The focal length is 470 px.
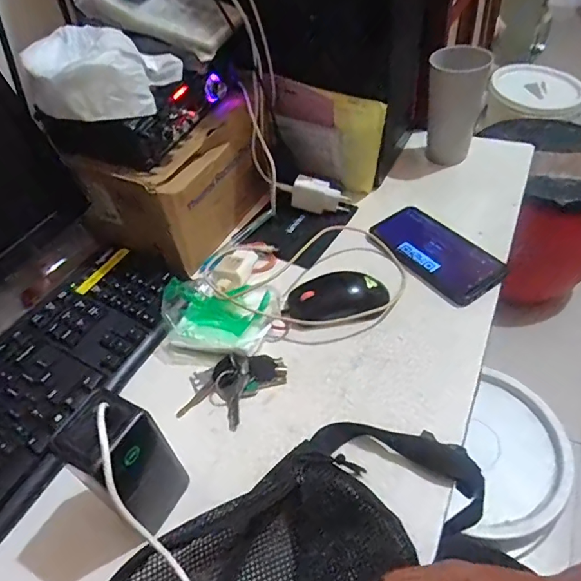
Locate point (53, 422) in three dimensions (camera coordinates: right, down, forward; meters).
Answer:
(-0.226, 0.125, 0.447)

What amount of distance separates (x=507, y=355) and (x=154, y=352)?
4.484 feet

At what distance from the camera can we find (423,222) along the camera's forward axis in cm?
60.5

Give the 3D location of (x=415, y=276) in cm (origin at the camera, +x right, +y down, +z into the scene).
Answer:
(14.7, -1.7, 55.4)

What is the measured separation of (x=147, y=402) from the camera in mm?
478

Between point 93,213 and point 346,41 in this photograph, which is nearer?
point 93,213

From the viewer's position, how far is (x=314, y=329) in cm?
52.2

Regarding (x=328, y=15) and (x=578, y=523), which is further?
(x=578, y=523)

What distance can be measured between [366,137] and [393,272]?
0.176m

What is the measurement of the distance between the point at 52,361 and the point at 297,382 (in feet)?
0.835

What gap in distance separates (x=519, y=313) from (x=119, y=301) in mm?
1256

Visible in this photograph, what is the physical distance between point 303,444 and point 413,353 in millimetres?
155

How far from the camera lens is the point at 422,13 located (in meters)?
0.624

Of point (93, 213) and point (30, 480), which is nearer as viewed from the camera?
point (30, 480)

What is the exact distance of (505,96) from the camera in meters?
1.592

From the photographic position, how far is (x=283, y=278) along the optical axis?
0.590m

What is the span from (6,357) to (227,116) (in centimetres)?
36.9

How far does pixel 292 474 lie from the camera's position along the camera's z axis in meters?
0.378

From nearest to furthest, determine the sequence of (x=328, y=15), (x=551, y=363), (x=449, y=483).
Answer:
(x=449, y=483)
(x=328, y=15)
(x=551, y=363)

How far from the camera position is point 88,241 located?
2.004ft

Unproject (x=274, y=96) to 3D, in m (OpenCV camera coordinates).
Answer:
(-0.022, -0.257, 0.621)

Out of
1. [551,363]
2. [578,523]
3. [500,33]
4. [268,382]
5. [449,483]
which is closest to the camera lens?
[449,483]

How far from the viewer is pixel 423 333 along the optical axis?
0.505 metres
